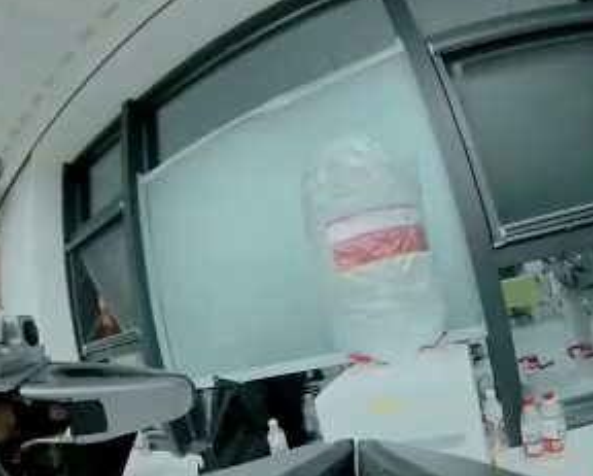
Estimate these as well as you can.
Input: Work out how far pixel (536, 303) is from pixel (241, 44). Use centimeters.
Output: about 217.4 cm
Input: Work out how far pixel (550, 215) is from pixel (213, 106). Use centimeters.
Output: about 191.9 cm
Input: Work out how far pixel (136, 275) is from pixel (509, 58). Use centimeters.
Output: about 227.0 cm
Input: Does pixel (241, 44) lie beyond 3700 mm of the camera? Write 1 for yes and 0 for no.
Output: 0
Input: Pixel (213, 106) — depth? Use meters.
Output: about 1.935 m
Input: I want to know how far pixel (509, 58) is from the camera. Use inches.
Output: about 43.4 in
